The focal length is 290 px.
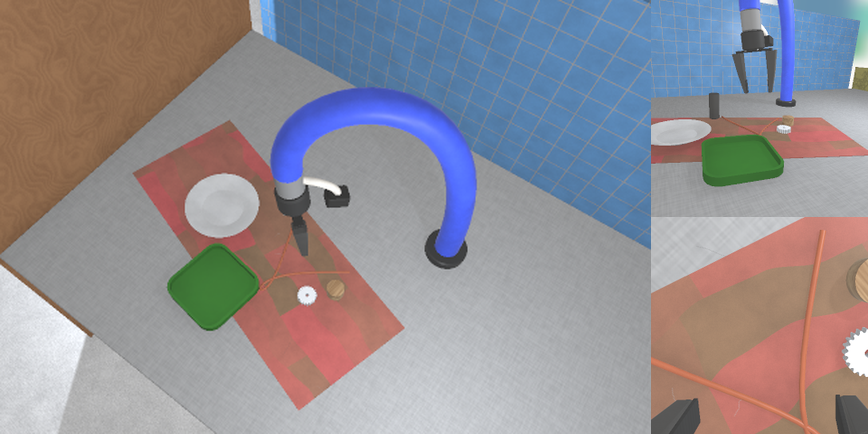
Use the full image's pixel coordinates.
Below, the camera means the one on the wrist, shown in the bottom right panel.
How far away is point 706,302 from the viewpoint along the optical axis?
0.234 metres

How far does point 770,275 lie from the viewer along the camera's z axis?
0.229 metres

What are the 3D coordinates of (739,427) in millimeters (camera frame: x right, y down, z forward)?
(-16, 85, 253)

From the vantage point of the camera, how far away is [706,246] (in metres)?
0.228

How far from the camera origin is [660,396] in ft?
0.815

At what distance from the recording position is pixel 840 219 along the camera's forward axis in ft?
0.722

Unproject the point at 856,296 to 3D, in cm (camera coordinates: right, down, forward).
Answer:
(7.5, -2.3, 21.8)

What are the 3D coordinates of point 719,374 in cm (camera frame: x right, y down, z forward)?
(-3.1, 3.9, 24.5)

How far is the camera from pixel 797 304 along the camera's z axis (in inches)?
9.18

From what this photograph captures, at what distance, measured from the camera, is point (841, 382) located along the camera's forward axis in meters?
0.245

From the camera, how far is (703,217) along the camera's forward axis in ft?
0.734

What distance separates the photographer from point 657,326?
23.8 cm
